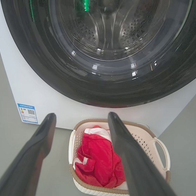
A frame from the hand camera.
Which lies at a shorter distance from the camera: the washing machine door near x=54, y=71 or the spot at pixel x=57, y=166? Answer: washing machine door near x=54, y=71
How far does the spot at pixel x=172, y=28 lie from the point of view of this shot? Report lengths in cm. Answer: 32.0
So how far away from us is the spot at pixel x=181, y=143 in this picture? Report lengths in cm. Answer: 68.4
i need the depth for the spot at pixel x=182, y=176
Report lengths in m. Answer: 0.560
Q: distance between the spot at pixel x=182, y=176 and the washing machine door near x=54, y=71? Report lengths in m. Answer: 0.629
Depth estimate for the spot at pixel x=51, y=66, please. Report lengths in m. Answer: 0.353
